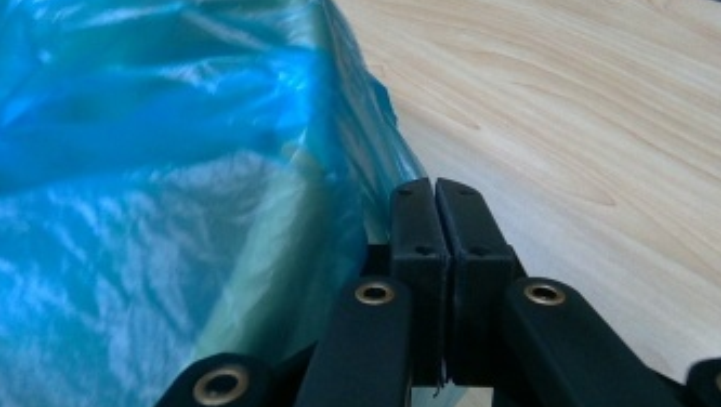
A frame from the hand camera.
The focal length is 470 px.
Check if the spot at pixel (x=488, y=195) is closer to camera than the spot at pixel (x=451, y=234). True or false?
False.

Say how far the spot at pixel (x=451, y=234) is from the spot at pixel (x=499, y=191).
8.3 inches.

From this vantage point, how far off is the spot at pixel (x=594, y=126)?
11.5 inches.

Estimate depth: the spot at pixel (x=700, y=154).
10.4 inches.

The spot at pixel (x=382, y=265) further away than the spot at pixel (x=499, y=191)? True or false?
False.

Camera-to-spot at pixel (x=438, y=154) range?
12.3 inches.

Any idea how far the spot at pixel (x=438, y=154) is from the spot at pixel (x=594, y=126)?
4.0 inches.

